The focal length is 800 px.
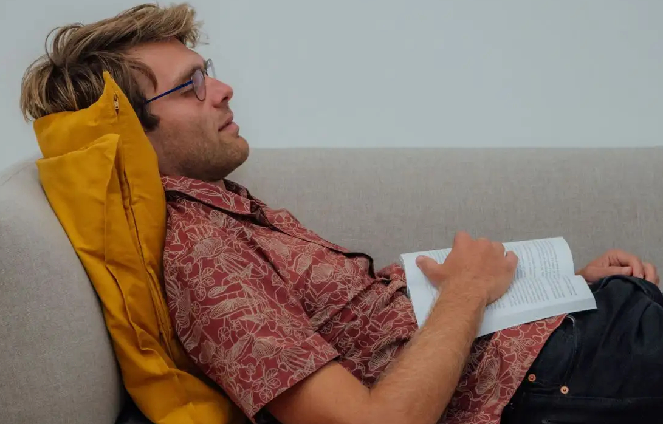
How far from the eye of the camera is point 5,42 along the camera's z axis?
2233 millimetres

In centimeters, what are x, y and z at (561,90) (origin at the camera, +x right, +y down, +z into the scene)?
(66, -35, 227)

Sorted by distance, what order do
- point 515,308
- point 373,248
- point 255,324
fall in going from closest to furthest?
point 255,324 < point 515,308 < point 373,248

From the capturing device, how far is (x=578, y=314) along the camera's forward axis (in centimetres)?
146

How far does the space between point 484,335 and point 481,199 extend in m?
0.62

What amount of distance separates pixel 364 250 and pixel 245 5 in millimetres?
785

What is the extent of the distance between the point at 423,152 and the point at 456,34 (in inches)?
16.5

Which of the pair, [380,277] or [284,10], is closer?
[380,277]

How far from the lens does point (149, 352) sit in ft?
4.39

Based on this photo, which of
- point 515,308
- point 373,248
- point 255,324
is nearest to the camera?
point 255,324

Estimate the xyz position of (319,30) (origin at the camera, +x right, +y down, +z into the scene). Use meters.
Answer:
(-0.03, -0.51, 2.25)

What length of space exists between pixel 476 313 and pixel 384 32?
1132 mm

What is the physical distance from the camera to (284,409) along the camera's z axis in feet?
3.98

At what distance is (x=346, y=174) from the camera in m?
2.02

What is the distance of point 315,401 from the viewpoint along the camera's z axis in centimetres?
118

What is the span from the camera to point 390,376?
1.23m

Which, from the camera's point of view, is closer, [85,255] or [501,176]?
[85,255]

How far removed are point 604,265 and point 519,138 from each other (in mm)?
624

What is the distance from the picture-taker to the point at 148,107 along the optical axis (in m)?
1.58

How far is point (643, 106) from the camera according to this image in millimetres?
2272

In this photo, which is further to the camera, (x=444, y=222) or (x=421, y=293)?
(x=444, y=222)

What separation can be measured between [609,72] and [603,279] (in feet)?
2.96

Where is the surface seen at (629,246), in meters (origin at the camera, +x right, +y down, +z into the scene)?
(0.75, 0.09, 1.98)
